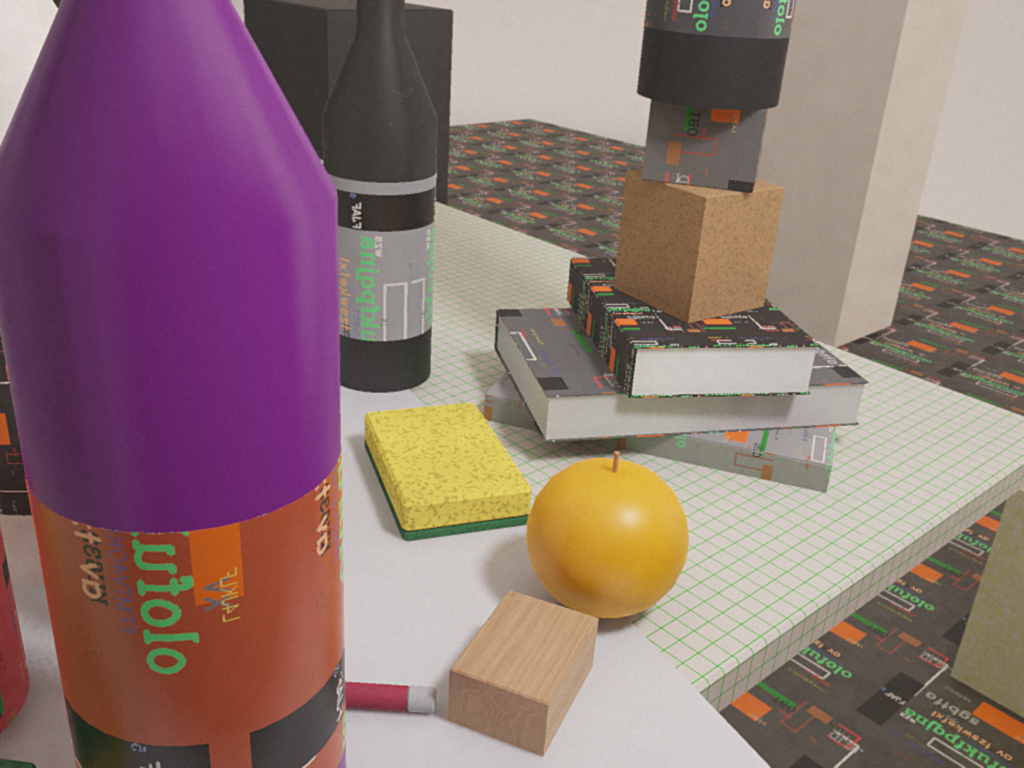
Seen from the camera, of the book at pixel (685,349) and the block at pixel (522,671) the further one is the book.
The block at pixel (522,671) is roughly 5.3 cm across.
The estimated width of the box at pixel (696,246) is 10.0 cm.
